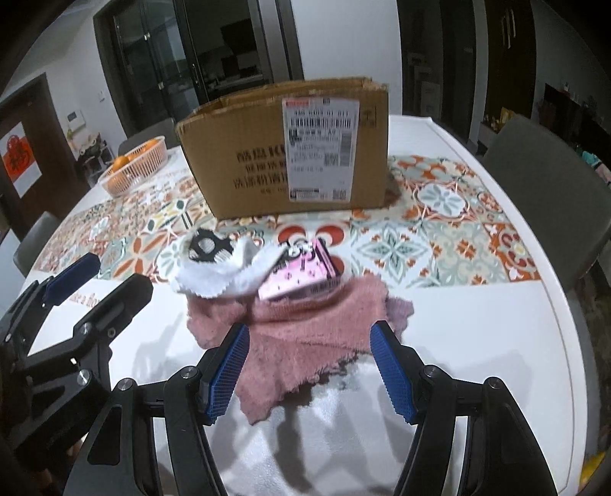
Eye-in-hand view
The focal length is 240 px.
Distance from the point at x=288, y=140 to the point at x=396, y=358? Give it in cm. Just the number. 21.8
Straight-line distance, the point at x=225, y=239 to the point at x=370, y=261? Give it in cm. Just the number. 15.2
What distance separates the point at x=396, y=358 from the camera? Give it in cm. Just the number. 8.4
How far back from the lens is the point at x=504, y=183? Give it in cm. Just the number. 33.3
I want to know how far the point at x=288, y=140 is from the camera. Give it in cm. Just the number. 21.7
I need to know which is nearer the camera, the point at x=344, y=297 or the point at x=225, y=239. point at x=344, y=297
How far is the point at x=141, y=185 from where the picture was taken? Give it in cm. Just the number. 50.4
